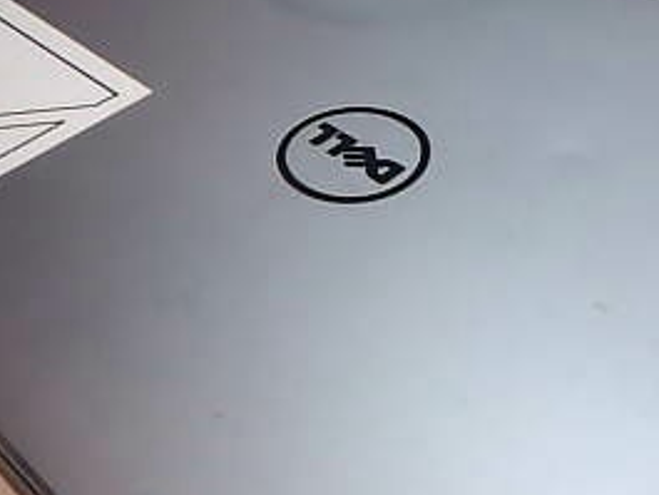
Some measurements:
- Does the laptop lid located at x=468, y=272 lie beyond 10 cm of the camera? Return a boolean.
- True
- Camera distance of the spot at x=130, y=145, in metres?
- 0.302 m
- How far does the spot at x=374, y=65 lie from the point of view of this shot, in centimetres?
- 32.3 cm
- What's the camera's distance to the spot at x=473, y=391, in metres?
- 0.236 m
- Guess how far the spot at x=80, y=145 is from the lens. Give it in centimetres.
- 30.3 cm
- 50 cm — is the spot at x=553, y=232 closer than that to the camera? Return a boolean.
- True
